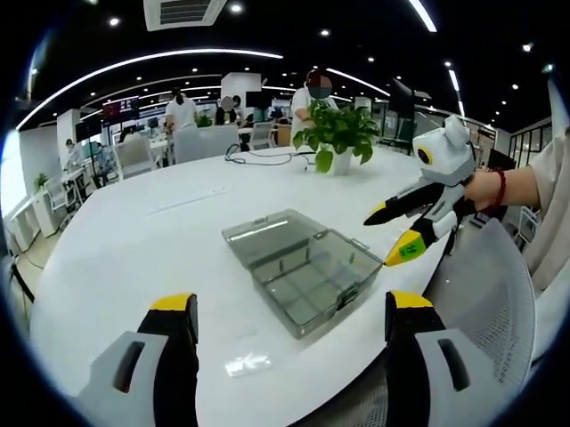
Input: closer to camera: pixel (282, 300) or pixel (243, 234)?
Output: pixel (282, 300)
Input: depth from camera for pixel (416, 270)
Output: roughly 11.0 inches
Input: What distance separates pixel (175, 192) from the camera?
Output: roughly 22.4 inches
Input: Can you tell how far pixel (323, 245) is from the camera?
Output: roughly 12.9 inches
